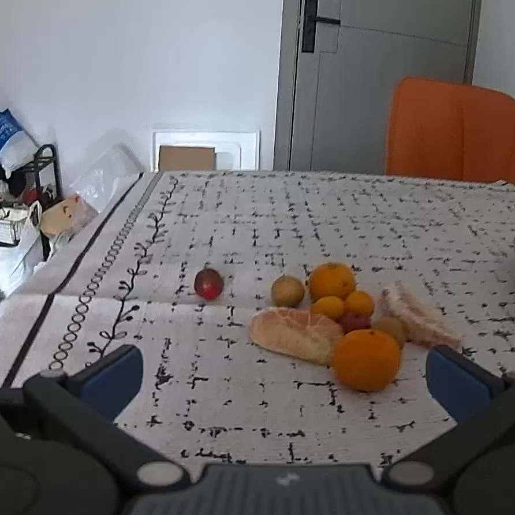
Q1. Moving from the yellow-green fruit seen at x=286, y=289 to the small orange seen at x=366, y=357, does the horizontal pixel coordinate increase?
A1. yes

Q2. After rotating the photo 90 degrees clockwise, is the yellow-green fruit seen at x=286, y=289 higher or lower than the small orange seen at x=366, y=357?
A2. higher

